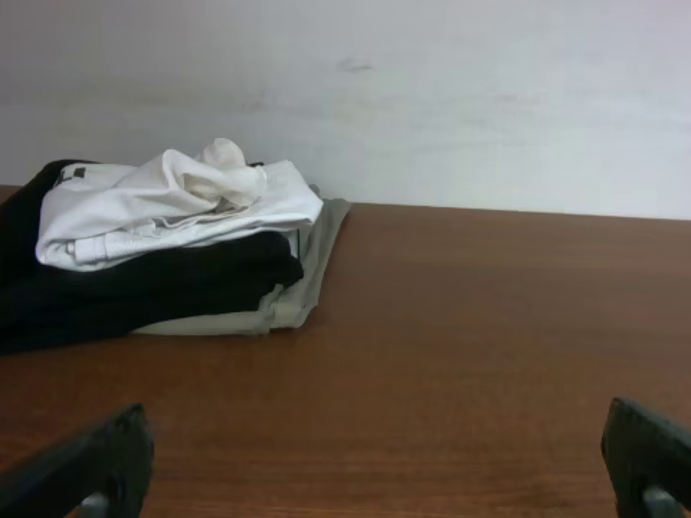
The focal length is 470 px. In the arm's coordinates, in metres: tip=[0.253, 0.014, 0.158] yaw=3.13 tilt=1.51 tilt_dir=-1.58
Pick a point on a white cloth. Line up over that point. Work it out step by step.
White cloth: at (123, 210)
Going straight down, the gripper lands: below the image
Gap right in the image ~ -0.190 m
Gap up in the image ~ 0.254 m
Image right, in the arm's axes = (cos(yaw), sin(yaw)) = (cos(3.13), sin(3.13)) = (-1.000, 0.012)
Image up, in the arm's axes = (-sin(yaw), cos(yaw)) = (-0.012, -1.000)
Move = gap right * image right + gap up * image up = -0.190 * (-1.000, 0.012) + 0.254 * (-0.012, -1.000) = (0.187, -0.256) m
Target = tip + move = (0.253, 0.014) + (0.187, -0.256) = (0.440, -0.242) m
Distance to move = sqrt(0.187**2 + (-0.256)**2) = 0.317 m
Already lined up (within 0.02 m)? 0.317 >= 0.02, so no
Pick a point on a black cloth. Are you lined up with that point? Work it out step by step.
Black cloth: at (29, 307)
Going straight down, the gripper lands: below the image
Gap right in the image ~ -0.250 m
Gap up in the image ~ 0.210 m
Image right, in the arm's axes = (cos(yaw), sin(yaw)) = (cos(3.13), sin(3.13)) = (-1.000, 0.012)
Image up, in the arm's axes = (-sin(yaw), cos(yaw)) = (-0.012, -1.000)
Move = gap right * image right + gap up * image up = -0.250 * (-1.000, 0.012) + 0.210 * (-0.012, -1.000) = (0.247, -0.213) m
Target = tip + move = (0.253, 0.014) + (0.247, -0.213) = (0.500, -0.199) m
Distance to move = sqrt(0.247**2 + (-0.213)**2) = 0.326 m
Lined up (within 0.02 m)? 0.326 >= 0.02, so no
